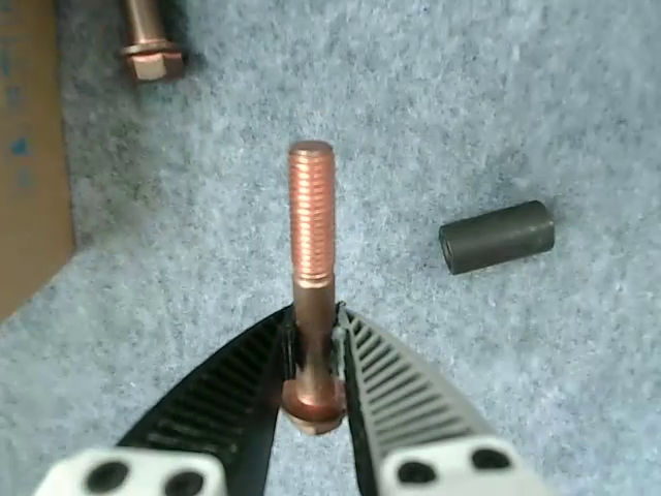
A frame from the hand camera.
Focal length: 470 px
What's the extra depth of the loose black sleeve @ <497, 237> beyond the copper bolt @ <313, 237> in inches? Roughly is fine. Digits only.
2
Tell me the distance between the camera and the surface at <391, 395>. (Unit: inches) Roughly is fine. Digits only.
4
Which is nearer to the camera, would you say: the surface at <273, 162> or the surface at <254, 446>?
surface at <254, 446>
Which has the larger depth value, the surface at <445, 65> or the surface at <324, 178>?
surface at <445, 65>
